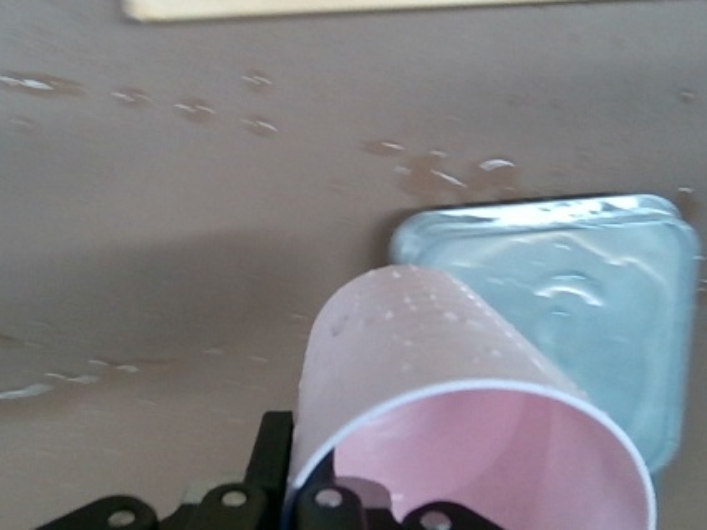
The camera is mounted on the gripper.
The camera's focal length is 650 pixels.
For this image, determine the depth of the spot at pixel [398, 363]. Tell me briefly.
Maybe 128 mm.
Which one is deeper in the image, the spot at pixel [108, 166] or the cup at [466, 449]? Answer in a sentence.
The spot at pixel [108, 166] is more distant.
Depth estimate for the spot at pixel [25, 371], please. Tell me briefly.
Close to 330 mm.
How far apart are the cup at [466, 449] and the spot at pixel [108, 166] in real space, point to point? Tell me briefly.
Just about 211 mm.
